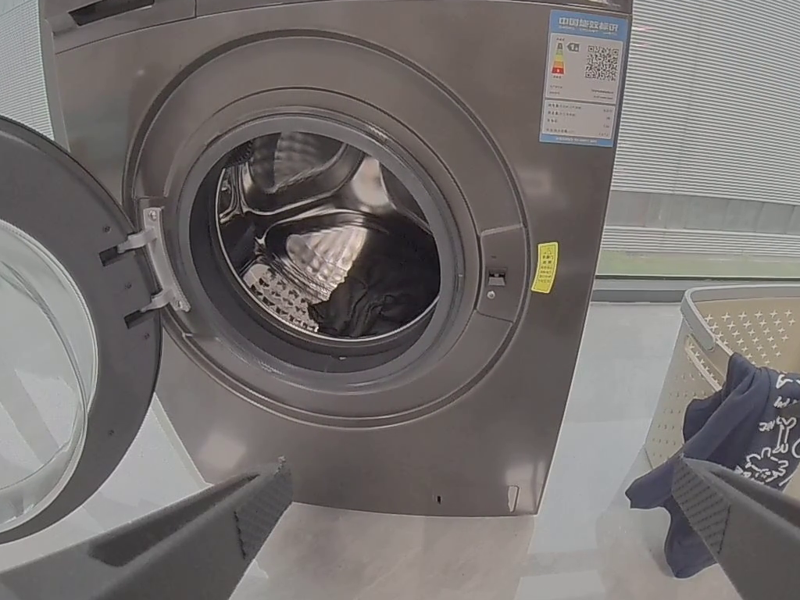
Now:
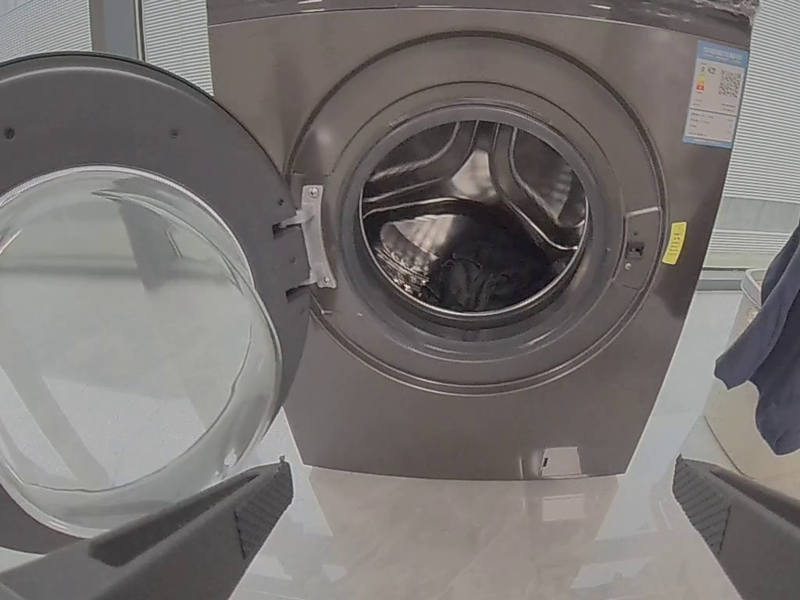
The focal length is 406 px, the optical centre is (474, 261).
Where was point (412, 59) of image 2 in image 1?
[220, 71]
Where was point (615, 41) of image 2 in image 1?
[438, 23]
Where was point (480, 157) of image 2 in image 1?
[372, 165]
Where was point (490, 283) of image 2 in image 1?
[373, 305]
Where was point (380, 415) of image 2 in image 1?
[259, 440]
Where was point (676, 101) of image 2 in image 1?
[525, 91]
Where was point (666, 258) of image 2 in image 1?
[536, 285]
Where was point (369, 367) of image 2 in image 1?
[235, 392]
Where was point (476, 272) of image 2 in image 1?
[360, 292]
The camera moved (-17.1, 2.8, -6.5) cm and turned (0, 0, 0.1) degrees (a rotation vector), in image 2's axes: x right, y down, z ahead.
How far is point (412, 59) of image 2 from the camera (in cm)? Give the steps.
Same point in image 1: (220, 71)
Lens distortion: too large to triangulate
Depth by eye ≈ 38.1 cm
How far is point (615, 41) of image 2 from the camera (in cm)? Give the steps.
Same point in image 1: (438, 23)
Lens distortion: too large to triangulate
Depth by eye ≈ 36.1 cm
